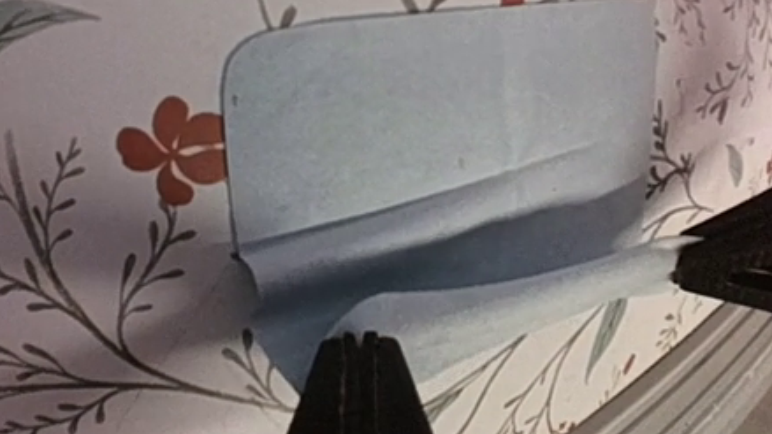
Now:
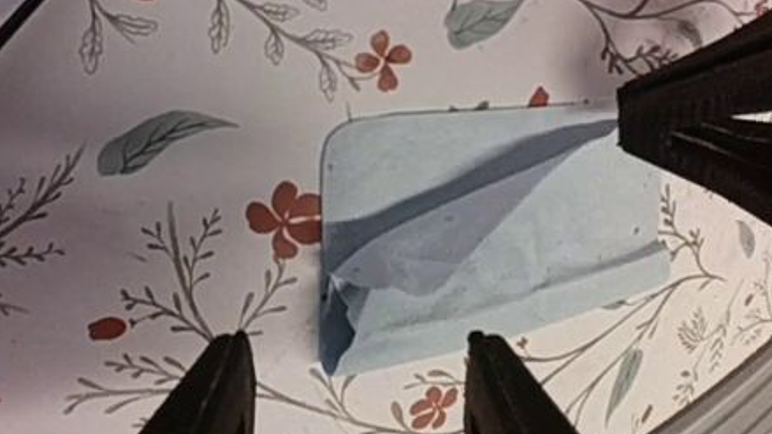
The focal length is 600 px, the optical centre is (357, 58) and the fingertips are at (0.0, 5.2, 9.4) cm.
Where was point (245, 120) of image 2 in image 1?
[110, 10]
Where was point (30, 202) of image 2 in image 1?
out of view
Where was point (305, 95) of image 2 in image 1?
out of view
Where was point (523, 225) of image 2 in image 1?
[497, 156]
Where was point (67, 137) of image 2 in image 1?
out of view
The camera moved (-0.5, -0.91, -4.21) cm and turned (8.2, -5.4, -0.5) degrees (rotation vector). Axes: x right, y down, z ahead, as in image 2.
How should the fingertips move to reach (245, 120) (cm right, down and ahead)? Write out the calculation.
Match in image 1: (110, 10)
Lens distortion: too large to triangulate
Depth by eye ~ 13.5 cm
Right of the camera = (x - centre x) * depth / focal length = (245 - 357) * 13.5 / 600 = -2.5 cm
Down from the camera = (y - centre y) * depth / focal length = (120 - 58) * 13.5 / 600 = 1.4 cm
From the fingertips = (right, down, depth) - fingertips = (-2.5, 1.4, 13.5) - (0.0, 5.2, 9.4) = (-2.5, -3.8, 4.1) cm
Between the fingers? no
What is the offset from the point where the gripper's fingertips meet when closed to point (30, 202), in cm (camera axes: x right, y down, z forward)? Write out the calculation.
Match in image 1: out of view, so can't triangulate
Depth by eye ~ 11.3 cm
Right of the camera ~ -7.0 cm
Down from the camera ~ 3.1 cm
From the fingertips = (right, down, depth) - fingertips = (-7.0, 3.1, 11.3) - (0.0, 5.2, 9.4) = (-7.0, -2.1, 1.9) cm
Between the fingers? no
